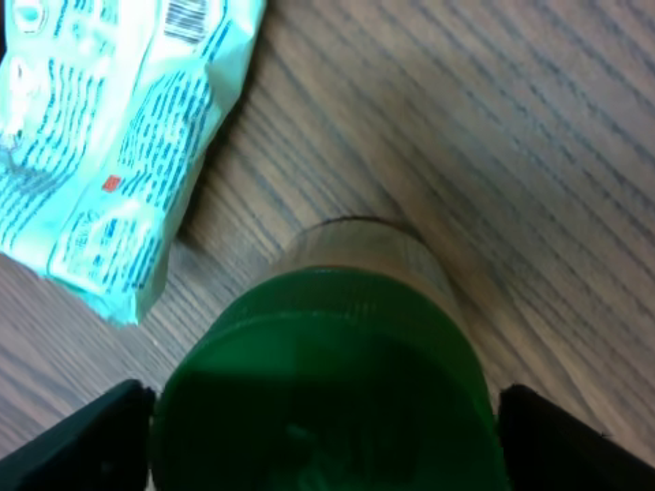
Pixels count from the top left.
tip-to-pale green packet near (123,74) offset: Left 6.4 centimetres / up 6.2 centimetres / forward 6.9 centimetres
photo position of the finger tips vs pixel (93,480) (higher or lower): Higher
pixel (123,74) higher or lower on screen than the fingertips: Higher
